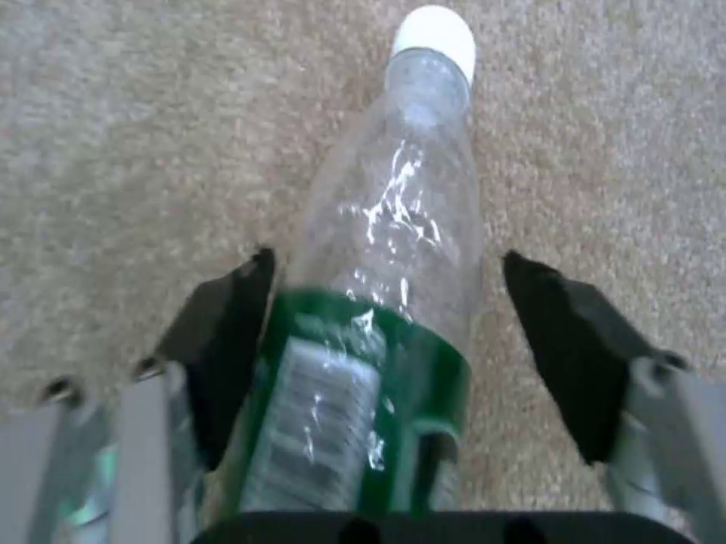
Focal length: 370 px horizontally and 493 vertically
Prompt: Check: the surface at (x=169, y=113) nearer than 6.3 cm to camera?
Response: Nope.

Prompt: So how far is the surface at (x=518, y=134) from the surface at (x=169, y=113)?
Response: Just about 155 mm.

